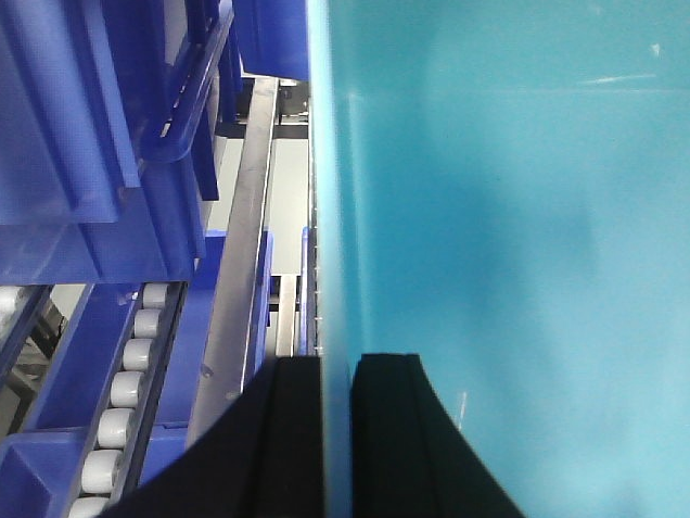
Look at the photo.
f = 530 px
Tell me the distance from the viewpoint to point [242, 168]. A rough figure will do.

61 centimeters

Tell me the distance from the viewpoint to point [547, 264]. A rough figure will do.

21 centimeters

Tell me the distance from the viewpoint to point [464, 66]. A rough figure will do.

22 centimeters

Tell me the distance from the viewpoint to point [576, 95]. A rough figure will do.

22 centimeters

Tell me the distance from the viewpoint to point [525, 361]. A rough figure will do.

21 centimeters

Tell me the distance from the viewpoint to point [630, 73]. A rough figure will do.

21 centimeters

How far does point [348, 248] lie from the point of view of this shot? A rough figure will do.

22 centimeters

